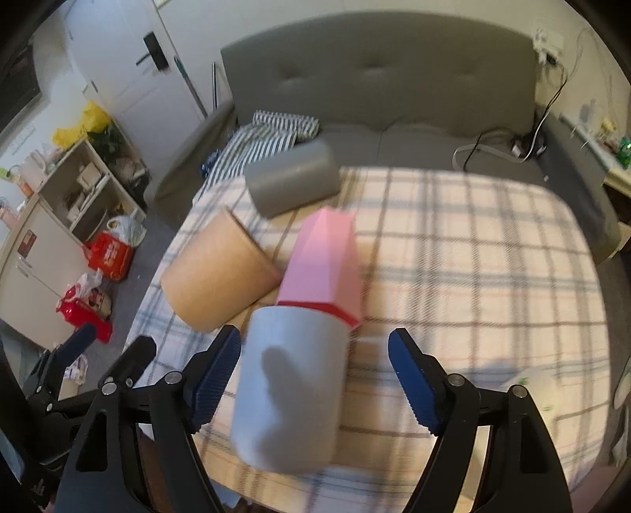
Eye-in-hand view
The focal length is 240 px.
ok so pixel column 309, row 269 and the pale cup @ column 292, row 389, which one is further away from the camera in this shot
(A) pixel column 309, row 269
(B) the pale cup @ column 292, row 389
Answer: (A) pixel column 309, row 269
Checking: how far is pixel column 379, row 279 from my camera right now?
(A) 367 mm
(B) 218 mm
(C) 620 mm
(D) 1047 mm
Answer: (B) 218 mm
what's the gap in depth from pixel column 477, row 313 to pixel column 312, row 103
(A) 967 mm
(B) 563 mm
Answer: (B) 563 mm
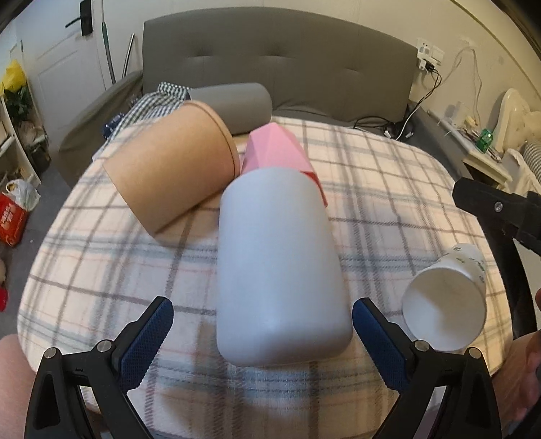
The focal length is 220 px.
ok so the brown paper cup @ column 174, row 163 and the tall grey tumbler @ column 278, row 264, which one is further away from the camera in this shot
(A) the tall grey tumbler
(B) the brown paper cup
Answer: (B) the brown paper cup
Checking: how far is pixel column 445, row 268 from my camera right now?
(A) 59 mm
(B) 109 mm
Answer: (B) 109 mm
what's the gap in depth from pixel column 366, row 137 to pixel column 166, row 112
(A) 1145 mm
(B) 298 mm
(C) 731 mm
(D) 467 mm
Answer: (B) 298 mm
